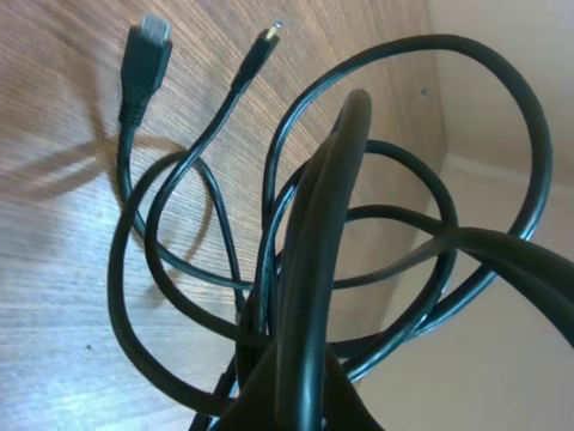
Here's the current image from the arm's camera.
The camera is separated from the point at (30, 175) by 155 mm.
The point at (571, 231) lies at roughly 735 mm from the camera.
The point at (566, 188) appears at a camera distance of 755 mm.
